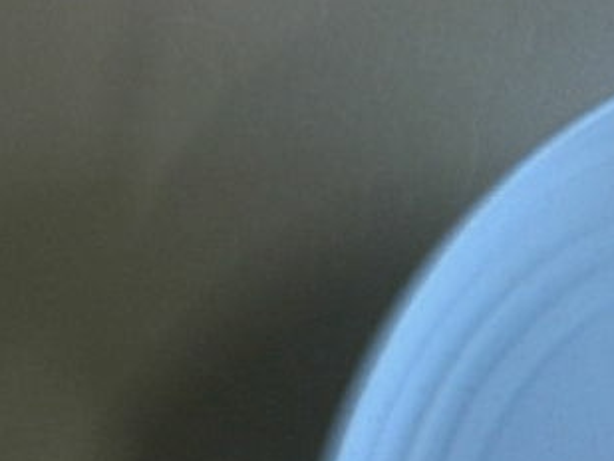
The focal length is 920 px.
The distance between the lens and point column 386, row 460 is 18.8 centimetres.
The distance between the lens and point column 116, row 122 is 18.9 centimetres.
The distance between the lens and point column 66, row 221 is 18.6 centimetres.
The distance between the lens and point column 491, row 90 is 22.5 centimetres.
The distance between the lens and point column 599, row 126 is 19.4 centimetres.
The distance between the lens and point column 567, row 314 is 20.9 centimetres.
